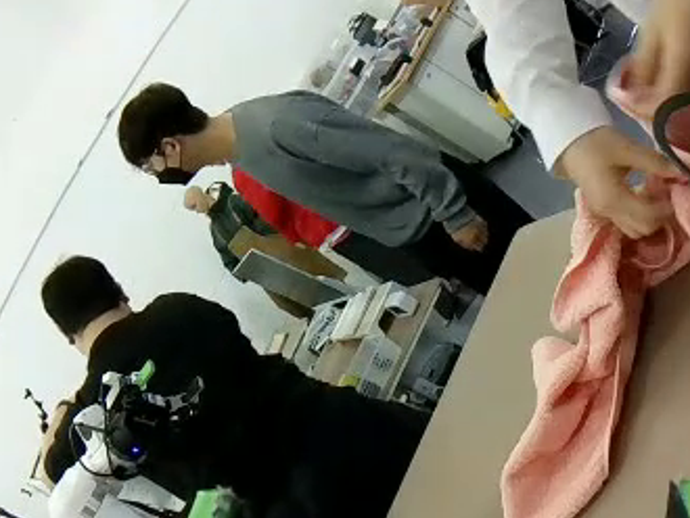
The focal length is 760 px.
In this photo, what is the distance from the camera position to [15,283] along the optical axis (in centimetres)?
423.3

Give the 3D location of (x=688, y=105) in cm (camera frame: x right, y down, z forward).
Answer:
(23.8, -11.1, 48.3)

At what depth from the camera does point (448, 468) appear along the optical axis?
1096 mm

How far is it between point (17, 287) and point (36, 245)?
0.894ft

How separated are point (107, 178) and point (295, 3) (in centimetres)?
170.9

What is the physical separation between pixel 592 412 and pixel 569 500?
0.330 feet

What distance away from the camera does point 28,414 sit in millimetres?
4211

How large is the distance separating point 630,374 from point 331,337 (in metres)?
2.495

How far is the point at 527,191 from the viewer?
395.9cm

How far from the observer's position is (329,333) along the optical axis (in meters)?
3.315

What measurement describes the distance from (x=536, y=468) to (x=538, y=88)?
16.77 inches

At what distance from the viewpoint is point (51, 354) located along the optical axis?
4.284 metres

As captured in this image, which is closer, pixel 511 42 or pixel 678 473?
pixel 678 473

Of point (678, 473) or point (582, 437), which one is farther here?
point (582, 437)

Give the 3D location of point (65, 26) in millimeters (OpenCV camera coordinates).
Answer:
(-1770, -1464, 4389)

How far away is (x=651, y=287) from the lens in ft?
2.734

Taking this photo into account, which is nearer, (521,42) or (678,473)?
(678,473)

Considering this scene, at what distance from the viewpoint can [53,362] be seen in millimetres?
4287

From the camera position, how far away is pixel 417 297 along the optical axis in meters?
2.237

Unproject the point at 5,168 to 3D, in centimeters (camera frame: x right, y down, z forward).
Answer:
(-206.3, -56.3, 424.9)

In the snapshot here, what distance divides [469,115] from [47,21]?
2.684 metres
